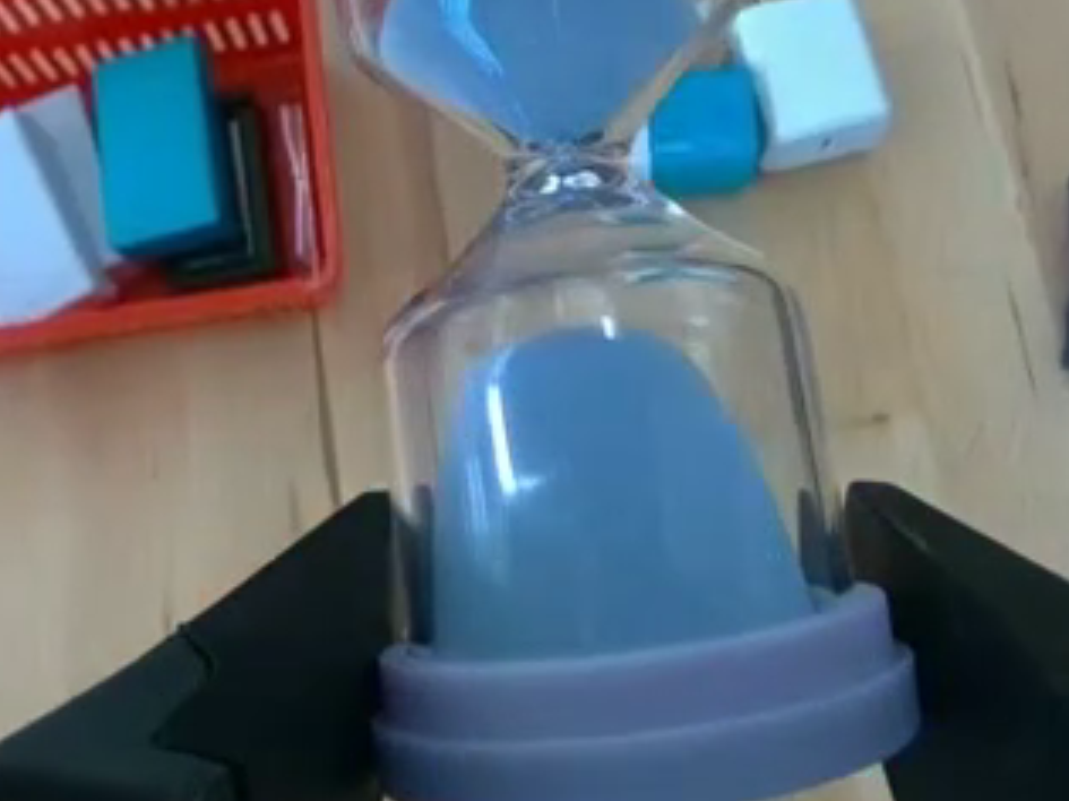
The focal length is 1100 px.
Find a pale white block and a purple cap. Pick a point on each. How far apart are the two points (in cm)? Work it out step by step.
Pale white block: pixel (802, 42), depth ≈ 31.9 cm
Purple cap: pixel (727, 721), depth ≈ 7.2 cm
Difference across the image ≈ 13.0 cm
Depth difference = 31.9 - 7.2 = 24.7 cm
Straight-line distance = sqrt(difference across the image^2 + depth difference^2) = sqrt(13.0^2 + 24.7^2) = 27.9 cm
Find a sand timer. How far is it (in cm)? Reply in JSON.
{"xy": [649, 666], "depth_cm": 7.2}
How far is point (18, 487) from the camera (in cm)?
33.0
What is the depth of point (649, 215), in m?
0.09
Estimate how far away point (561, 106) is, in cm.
9.1
